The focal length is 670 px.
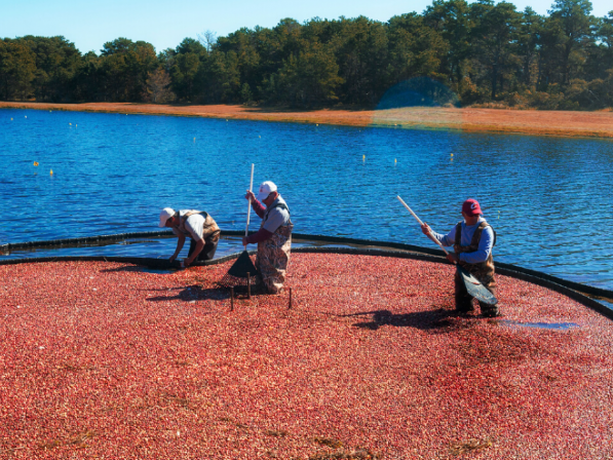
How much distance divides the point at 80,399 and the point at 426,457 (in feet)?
13.0

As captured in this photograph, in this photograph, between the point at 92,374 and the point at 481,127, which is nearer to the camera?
the point at 92,374

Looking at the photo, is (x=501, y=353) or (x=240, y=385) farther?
(x=501, y=353)

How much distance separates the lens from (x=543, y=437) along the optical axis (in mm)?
7575

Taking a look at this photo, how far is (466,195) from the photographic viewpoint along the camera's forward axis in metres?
29.8

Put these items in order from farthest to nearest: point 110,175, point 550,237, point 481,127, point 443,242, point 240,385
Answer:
point 481,127, point 110,175, point 550,237, point 443,242, point 240,385

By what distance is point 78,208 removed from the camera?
79.4 feet

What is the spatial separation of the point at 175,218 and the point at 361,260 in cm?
433

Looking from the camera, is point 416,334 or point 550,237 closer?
point 416,334

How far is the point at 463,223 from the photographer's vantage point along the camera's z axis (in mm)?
11649

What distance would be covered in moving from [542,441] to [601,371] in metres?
2.62

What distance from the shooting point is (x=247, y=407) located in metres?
7.76

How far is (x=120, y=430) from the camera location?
23.0ft

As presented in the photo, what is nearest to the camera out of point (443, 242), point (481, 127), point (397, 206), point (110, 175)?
point (443, 242)

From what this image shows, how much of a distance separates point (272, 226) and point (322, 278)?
2120 mm

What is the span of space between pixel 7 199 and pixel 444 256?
1771 cm

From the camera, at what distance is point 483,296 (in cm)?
1113

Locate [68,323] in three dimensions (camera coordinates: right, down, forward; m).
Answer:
(-3.75, 1.47, 10.21)

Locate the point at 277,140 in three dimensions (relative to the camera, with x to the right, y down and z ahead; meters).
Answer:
(-2.56, -7.73, 58.75)

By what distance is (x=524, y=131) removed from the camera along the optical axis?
68.3 metres

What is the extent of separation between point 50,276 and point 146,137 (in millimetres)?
47664

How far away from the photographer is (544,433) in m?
7.67

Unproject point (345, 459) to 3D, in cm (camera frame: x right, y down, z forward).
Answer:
(39, 234, 679)
